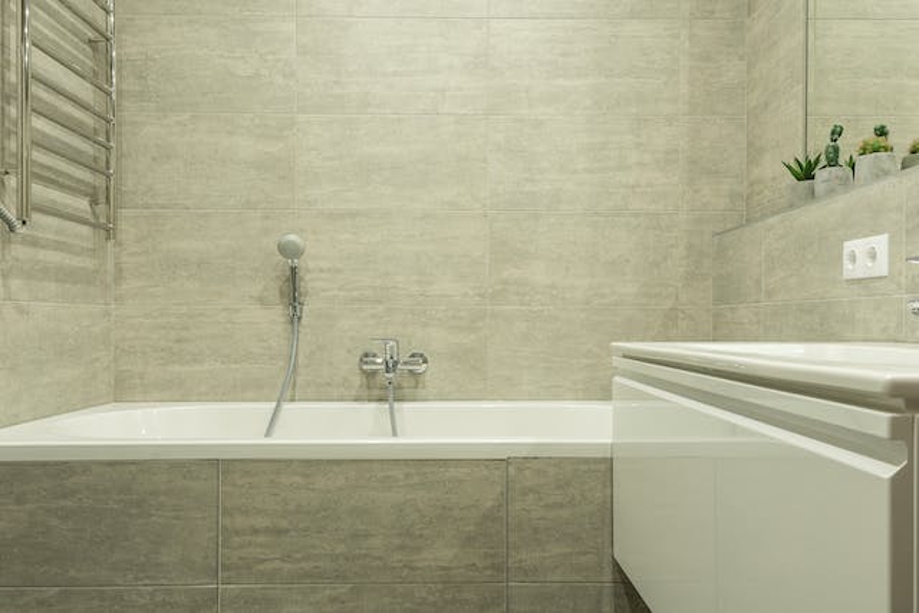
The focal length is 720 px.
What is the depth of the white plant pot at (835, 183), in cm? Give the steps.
Opposite edges: (813, 181), (852, 181)
Physical size ~ 9.9 cm
Apparent size = 852 - 813 = 39 px
Depth = focal length * physical size / apparent size = 720 * 9.9 / 39 = 182.8 cm
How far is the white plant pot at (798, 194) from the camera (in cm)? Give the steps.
Opposite edges: (786, 194), (814, 194)
Physical size ~ 7.6 cm
Apparent size = 814 - 786 = 28 px
Depth = focal length * physical size / apparent size = 720 * 7.6 / 28 = 195.4 cm
